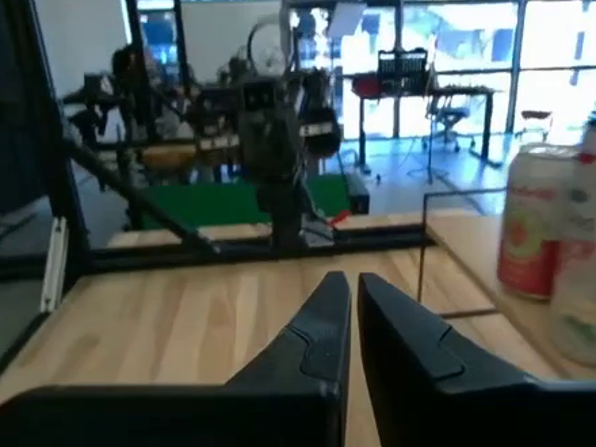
- camera-to-spot at pixel x=497, y=221 minus camera-to-spot at pixel x=533, y=184? Tell me briefly.
- Roughly 21.6 cm.
- Please tell me whether the spot at pixel x=499, y=50 or the spot at pixel x=512, y=375 is farther from the camera. Tell me briefly.
- the spot at pixel x=499, y=50
- Tell me the distance from the camera to the spot at pixel x=417, y=312. Tell me briefly.
- The camera is 8.1 cm from the spot at pixel x=417, y=312.
- How far away from the viewer does the spot at pixel x=113, y=352 sit? Tell me briefly.
- Its depth is about 60.2 cm.
- Estimate the camera's range to the spot at pixel x=305, y=332. Tell me briefly.
- 7.3 cm.
- How far would I have to move to get from the spot at pixel x=512, y=375 to the spot at pixel x=497, y=221 in a straight line? Tell me briefly.
- Approximately 53.2 cm.
